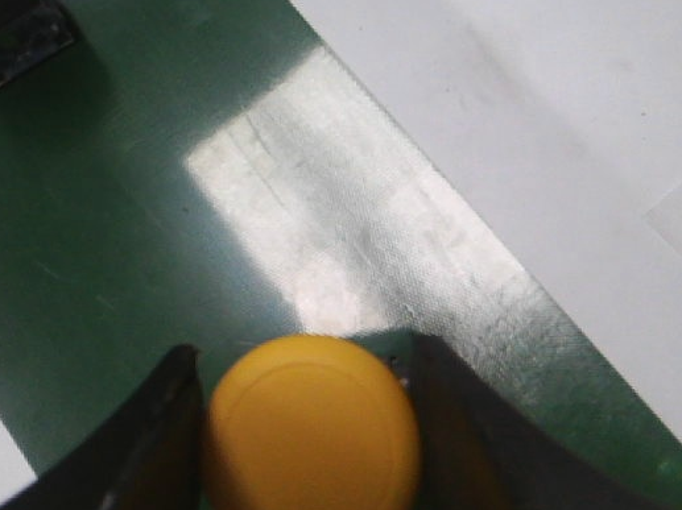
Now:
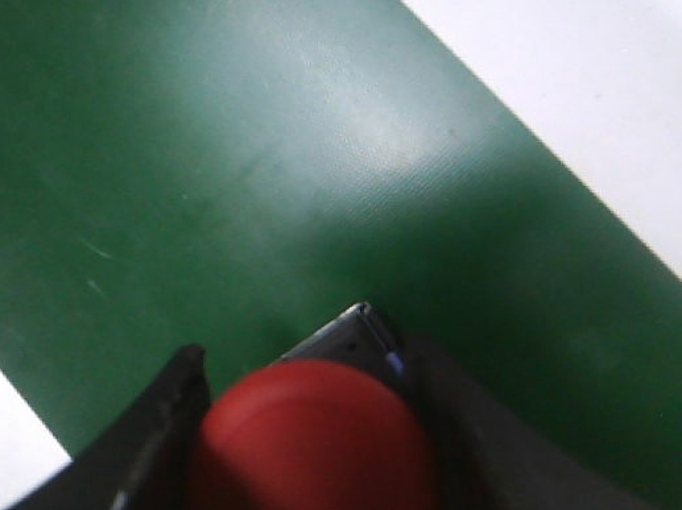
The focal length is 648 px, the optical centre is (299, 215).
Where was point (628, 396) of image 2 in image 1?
out of view
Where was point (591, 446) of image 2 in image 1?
out of view
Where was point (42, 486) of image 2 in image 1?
on the gripper
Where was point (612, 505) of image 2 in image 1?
on the gripper
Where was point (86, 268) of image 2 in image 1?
out of view
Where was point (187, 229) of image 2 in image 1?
out of view
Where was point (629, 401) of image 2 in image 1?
out of view
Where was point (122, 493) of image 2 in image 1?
on the gripper
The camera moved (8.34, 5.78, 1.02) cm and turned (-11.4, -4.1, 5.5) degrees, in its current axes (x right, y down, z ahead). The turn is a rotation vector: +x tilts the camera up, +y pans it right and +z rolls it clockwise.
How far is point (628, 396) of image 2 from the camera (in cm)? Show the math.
Match in image 1: out of view, so can't triangulate
Estimated depth ≈ 15.2 cm
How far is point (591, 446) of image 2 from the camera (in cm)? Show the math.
Match in image 1: out of view, so can't triangulate
Estimated depth ≈ 15.4 cm
